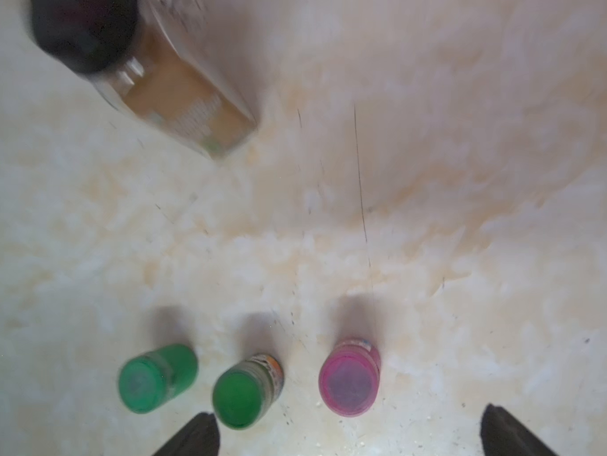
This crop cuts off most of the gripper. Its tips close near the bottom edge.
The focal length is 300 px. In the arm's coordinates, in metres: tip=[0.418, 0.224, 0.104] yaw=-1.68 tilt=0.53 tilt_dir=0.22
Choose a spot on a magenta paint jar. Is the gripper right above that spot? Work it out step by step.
Magenta paint jar: pixel (348, 382)
Spot straight below the gripper: (374, 360)
Offset right in the image ~ -0.013 m
Offset up in the image ~ -0.010 m
Image right, in the arm's axes = (cos(yaw), sin(yaw)) = (cos(-1.68), sin(-1.68)) = (-0.109, -0.994)
Image up, in the arm's axes = (-sin(yaw), cos(yaw)) = (0.994, -0.109)
Move = offset right * image right + offset up * image up = -0.013 * (-0.109, -0.994) + (-0.010) * (0.994, -0.109) = (-0.009, 0.014) m
Target = tip + move = (0.418, 0.224) + (-0.009, 0.014) = (0.409, 0.238) m
Distance to move = sqrt((-0.009)**2 + 0.014**2) = 0.017 m
Lined up (within 0.02 m)? 0.017 < 0.02, so yes
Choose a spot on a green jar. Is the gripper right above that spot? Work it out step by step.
Green jar: pixel (159, 374)
Spot straight below the gripper: (374, 360)
Offset right in the image ~ -0.131 m
Offset up in the image ~ -0.014 m
Image right, in the arm's axes = (cos(yaw), sin(yaw)) = (cos(-1.68), sin(-1.68)) = (-0.109, -0.994)
Image up, in the arm's axes = (-sin(yaw), cos(yaw)) = (0.994, -0.109)
Move = offset right * image right + offset up * image up = -0.131 * (-0.109, -0.994) + (-0.014) * (0.994, -0.109) = (0.000, 0.132) m
Target = tip + move = (0.418, 0.224) + (0.000, 0.132) = (0.418, 0.356) m
Distance to move = sqrt(0.000**2 + 0.132**2) = 0.132 m
Lined up (within 0.02 m)? 0.132 >= 0.02, so no
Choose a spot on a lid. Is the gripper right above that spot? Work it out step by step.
Lid: pixel (82, 30)
Spot straight below the gripper: (374, 360)
Offset right in the image ~ -0.106 m
Offset up in the image ~ 0.132 m
Image right, in the arm's axes = (cos(yaw), sin(yaw)) = (cos(-1.68), sin(-1.68)) = (-0.109, -0.994)
Image up, in the arm's axes = (-sin(yaw), cos(yaw)) = (0.994, -0.109)
Move = offset right * image right + offset up * image up = -0.106 * (-0.109, -0.994) + 0.132 * (0.994, -0.109) = (0.143, 0.091) m
Target = tip + move = (0.418, 0.224) + (0.143, 0.091) = (0.561, 0.315) m
Distance to move = sqrt(0.143**2 + 0.091**2) = 0.169 m
Lined up (within 0.02 m)? 0.169 >= 0.02, so no
